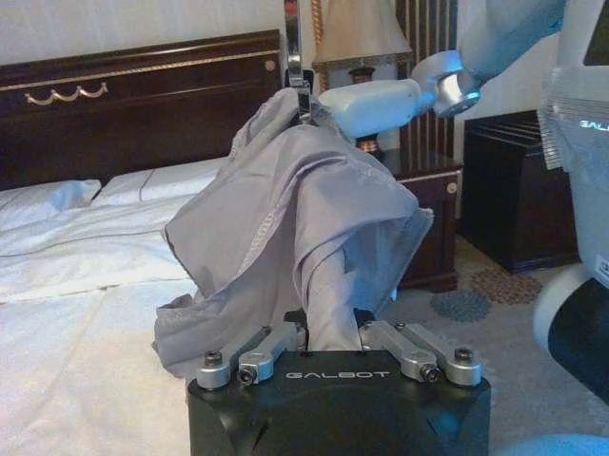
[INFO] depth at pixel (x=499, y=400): 45.8 in.
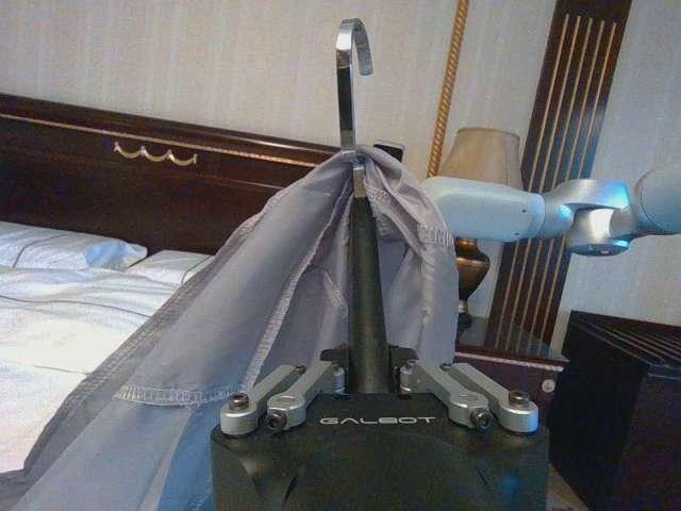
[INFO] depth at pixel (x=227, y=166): 68.7 in.
